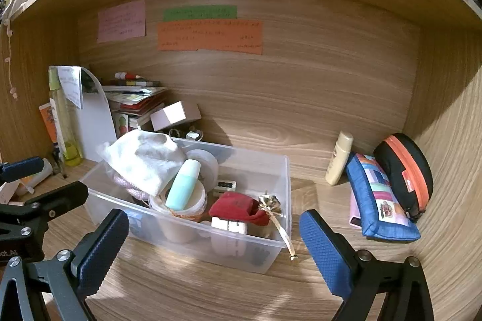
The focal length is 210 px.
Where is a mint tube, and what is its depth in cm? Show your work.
Location: (183, 190)
Edge pixels: (173, 181), (193, 189)
Span in the image = sqrt((193 - 173)^2 + (189 - 181)^2) = 22 px
Real span ≈ 2.4 cm
Depth = focal length * real span / span in the image = 210 * 2.4 / 22 = 22.9 cm
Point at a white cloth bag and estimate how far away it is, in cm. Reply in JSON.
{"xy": [143, 156], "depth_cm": 22.1}
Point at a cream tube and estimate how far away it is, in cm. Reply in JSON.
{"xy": [337, 158], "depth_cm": 31.9}
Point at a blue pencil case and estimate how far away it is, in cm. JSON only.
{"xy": [379, 196], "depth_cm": 22.0}
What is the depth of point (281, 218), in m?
0.205
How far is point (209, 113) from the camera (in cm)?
41.1
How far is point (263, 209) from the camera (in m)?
0.209
